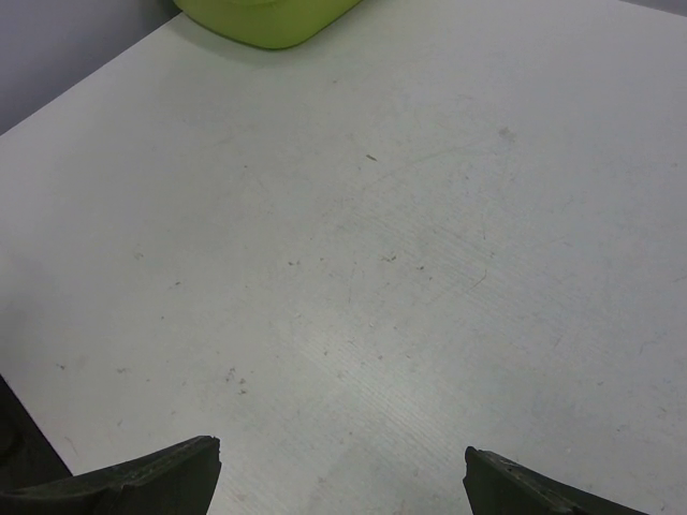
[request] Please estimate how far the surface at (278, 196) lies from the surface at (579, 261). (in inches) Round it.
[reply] approx 10 in
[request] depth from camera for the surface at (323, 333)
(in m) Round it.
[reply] Around 0.31 m.
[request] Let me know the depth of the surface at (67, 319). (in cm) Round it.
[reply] About 35 cm.
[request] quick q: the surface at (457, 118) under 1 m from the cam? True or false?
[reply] true
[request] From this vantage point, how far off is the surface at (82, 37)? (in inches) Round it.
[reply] Roughly 22 in from the viewpoint.
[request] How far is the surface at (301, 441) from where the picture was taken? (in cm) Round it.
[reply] Around 27 cm.
